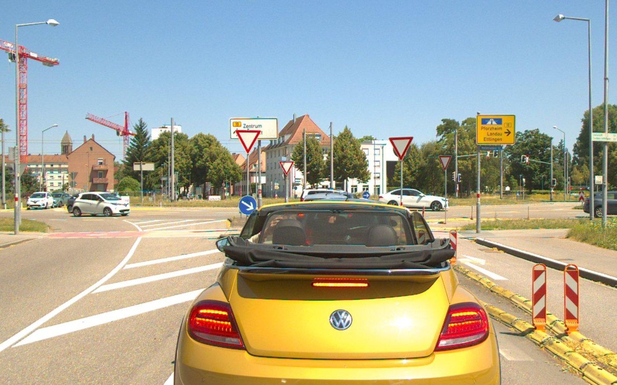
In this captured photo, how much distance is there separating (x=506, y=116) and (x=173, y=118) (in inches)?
2007

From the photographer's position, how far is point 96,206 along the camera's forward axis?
44432 mm

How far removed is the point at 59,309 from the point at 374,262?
683cm

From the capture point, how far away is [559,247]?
17293 mm

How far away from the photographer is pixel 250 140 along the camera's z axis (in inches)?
843

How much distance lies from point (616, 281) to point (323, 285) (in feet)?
31.2

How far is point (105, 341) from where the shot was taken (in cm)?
708

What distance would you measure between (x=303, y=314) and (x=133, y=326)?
4.94m

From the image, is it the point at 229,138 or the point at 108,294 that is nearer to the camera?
the point at 108,294

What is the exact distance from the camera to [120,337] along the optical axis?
7160 mm

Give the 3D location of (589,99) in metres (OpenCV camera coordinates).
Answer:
(13.87, -4.37, 32.21)

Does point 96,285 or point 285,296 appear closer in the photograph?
point 285,296

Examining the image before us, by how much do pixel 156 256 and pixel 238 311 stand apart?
45.6 feet

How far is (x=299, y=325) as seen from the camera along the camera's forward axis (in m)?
3.26

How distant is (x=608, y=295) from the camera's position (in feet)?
33.1

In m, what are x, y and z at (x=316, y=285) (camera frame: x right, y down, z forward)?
(0.04, 0.46, 3.41)

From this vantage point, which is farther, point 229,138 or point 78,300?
point 229,138

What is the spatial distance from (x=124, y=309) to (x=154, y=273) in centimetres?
413

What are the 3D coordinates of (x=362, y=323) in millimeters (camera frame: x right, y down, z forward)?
(259, 595, 3157)

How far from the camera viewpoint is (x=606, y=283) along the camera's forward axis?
37.6 ft

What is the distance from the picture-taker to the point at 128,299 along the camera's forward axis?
991 centimetres

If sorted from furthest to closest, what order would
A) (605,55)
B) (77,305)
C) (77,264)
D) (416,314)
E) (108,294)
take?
(605,55) → (77,264) → (108,294) → (77,305) → (416,314)

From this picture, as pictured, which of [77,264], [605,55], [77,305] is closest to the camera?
[77,305]
